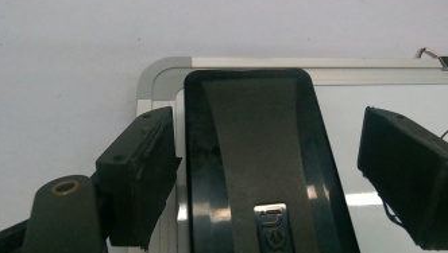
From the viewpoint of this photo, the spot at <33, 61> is 15 cm away.
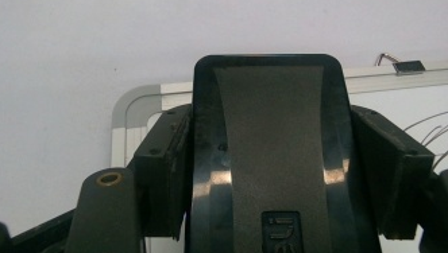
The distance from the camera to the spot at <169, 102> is 16 cm.
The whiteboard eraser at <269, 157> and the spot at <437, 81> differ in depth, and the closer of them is the whiteboard eraser at <269, 157>.
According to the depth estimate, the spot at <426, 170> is 6 cm from the camera.
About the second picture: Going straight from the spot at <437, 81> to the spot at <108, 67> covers 20 cm.
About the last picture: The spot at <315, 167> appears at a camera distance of 8 cm.
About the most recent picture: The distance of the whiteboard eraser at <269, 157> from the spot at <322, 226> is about 2 cm.
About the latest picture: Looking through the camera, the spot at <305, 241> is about 7 cm away.
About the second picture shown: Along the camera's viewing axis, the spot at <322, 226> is 7 cm out.
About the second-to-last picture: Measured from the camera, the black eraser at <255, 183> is 9 cm away.
